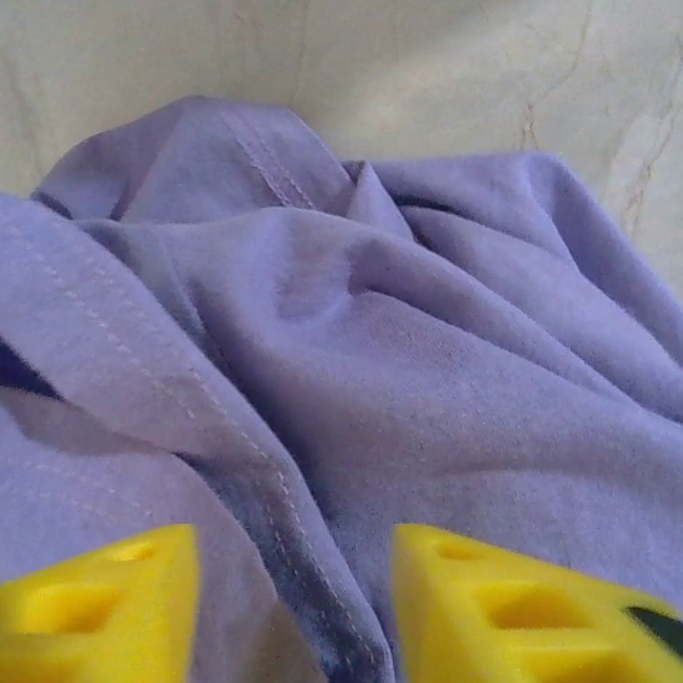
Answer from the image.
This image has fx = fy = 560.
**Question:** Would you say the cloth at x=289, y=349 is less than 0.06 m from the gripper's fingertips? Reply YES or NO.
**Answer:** YES

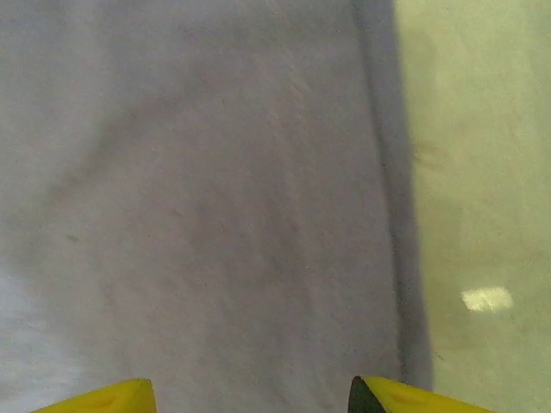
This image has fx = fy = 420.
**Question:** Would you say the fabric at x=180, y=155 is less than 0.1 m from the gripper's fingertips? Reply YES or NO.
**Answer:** YES

